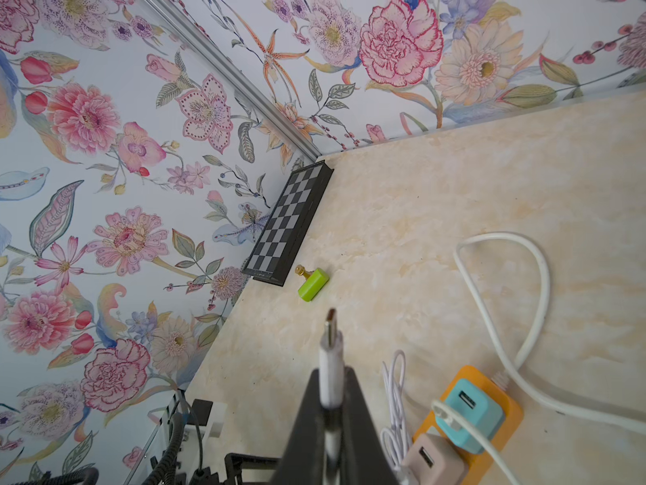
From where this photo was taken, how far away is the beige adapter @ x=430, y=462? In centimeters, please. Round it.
Approximately 21 centimeters.
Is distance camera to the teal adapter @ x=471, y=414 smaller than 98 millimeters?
No.
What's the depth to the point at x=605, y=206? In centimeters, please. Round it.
Approximately 26 centimeters.
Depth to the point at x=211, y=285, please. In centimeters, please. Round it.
Approximately 77 centimeters.
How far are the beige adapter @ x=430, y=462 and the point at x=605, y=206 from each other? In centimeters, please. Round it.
Approximately 28 centimeters.
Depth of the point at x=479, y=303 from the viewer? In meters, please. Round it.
Approximately 0.27 meters.
